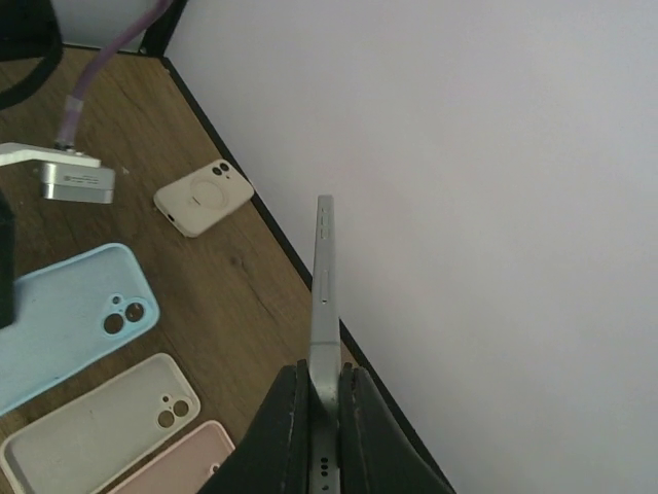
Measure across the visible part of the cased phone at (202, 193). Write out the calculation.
True span ≈ 7.8 cm
Edges: (189, 174), (220, 219)
Span in pixels = √((220 − 189)² + (219 − 174)²) = 55 px
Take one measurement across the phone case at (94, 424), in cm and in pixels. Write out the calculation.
True span ≈ 7.4 cm
Edges: (80, 397), (121, 472)
Span in pixels = √((121 − 80)² + (472 − 397)²) = 85 px
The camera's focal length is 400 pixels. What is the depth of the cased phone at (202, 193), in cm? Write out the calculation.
Distance from the camera = focal length × true span / span in pixels = 400 × 7.8 / 55 = 56.7 cm
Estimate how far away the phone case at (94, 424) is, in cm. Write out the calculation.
Distance from the camera = focal length × true span / span in pixels = 400 × 7.4 / 85 = 34.8 cm
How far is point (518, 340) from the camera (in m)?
0.484
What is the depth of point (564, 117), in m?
0.395
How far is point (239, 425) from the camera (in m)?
0.432
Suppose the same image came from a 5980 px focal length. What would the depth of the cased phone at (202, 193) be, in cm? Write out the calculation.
Distance from the camera = focal length × true span / span in pixels = 5980 × 7.8 / 55 = 848.1 cm
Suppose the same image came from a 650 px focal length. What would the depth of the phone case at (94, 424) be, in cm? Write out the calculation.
Distance from the camera = focal length × true span / span in pixels = 650 × 7.4 / 85 = 56.6 cm
